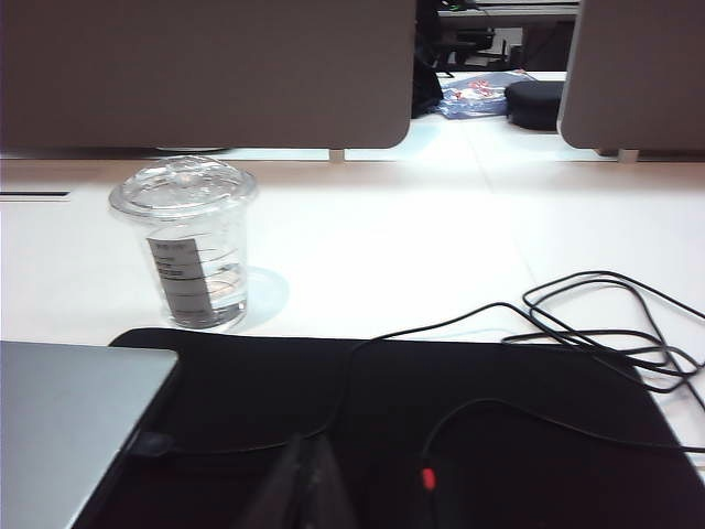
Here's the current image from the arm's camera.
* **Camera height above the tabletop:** 229 mm
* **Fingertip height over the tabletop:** 149 mm
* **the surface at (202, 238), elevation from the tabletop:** 83 mm
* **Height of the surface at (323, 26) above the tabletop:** 177 mm
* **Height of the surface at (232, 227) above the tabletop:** 83 mm
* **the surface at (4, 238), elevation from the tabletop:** 0 mm
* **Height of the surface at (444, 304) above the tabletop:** 0 mm
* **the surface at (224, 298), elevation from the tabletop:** 30 mm
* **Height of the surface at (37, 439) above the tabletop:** 25 mm
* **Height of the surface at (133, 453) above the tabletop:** 19 mm
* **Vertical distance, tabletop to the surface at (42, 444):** 25 mm
